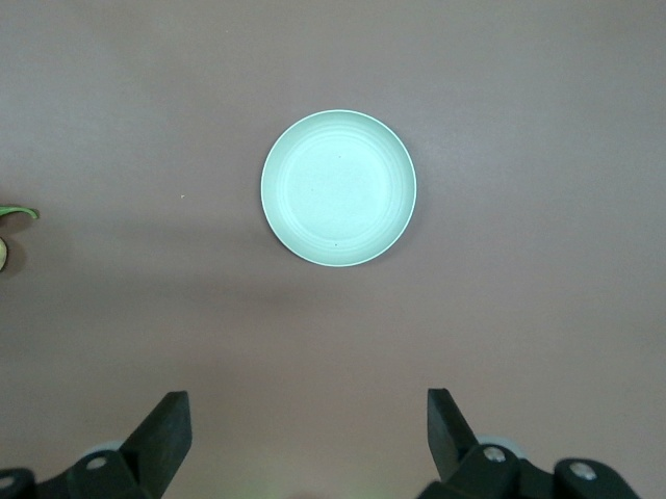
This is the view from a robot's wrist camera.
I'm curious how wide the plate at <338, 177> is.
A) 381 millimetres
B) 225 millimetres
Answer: B
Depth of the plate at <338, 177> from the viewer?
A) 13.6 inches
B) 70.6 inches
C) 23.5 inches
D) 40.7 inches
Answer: C
